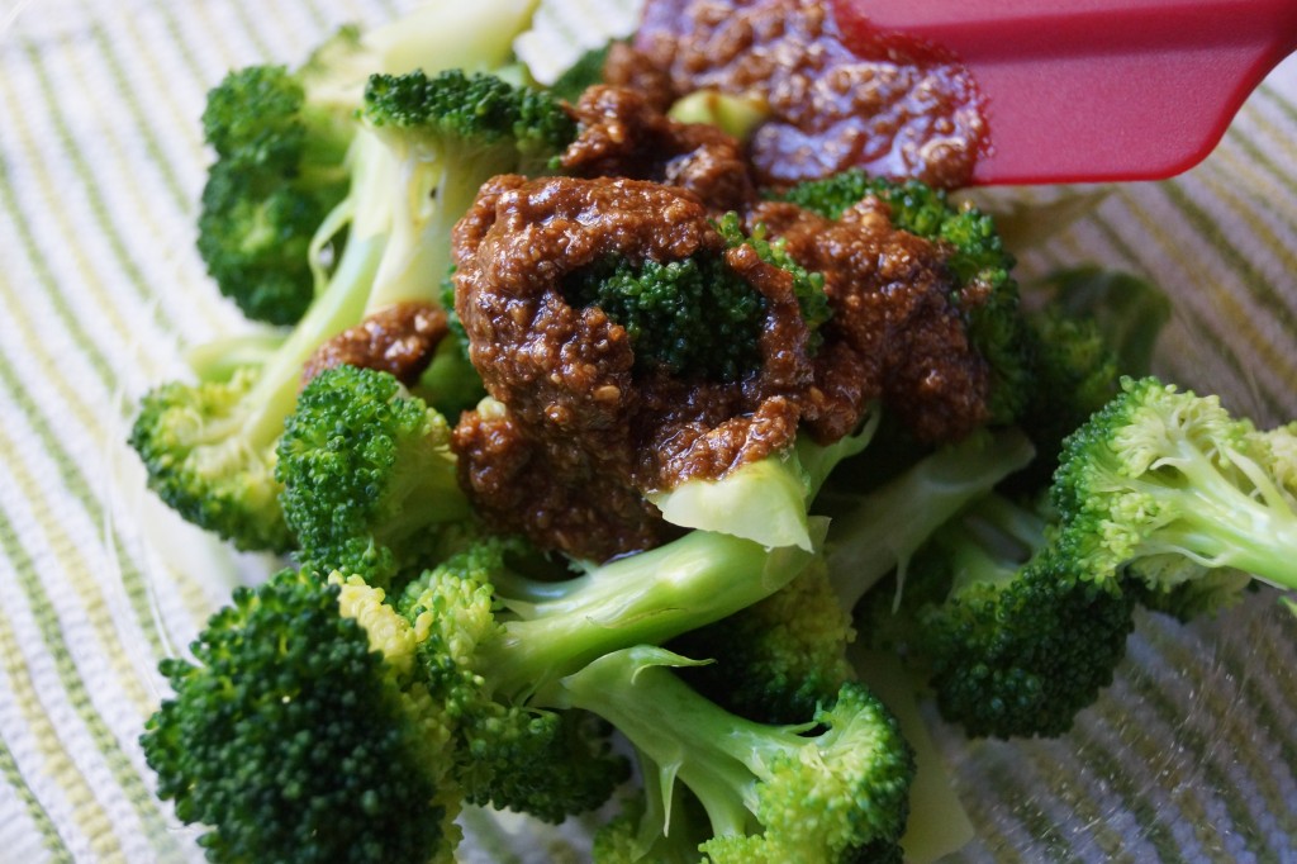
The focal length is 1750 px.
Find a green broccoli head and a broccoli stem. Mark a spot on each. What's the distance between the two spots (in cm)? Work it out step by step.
Green broccoli head: at (305, 732), depth ≈ 22.2 cm
Broccoli stem: at (630, 603), depth ≈ 25.1 cm
Difference across the image ≈ 4.3 cm
Depth difference = 25.1 - 22.2 = 2.9 cm
Straight-line distance = √(difference across the image² + depth difference²) = √(4.3² + 2.9²) = 5.2 cm
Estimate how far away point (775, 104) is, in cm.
30.6
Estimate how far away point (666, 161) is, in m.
0.284
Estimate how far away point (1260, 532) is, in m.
0.238
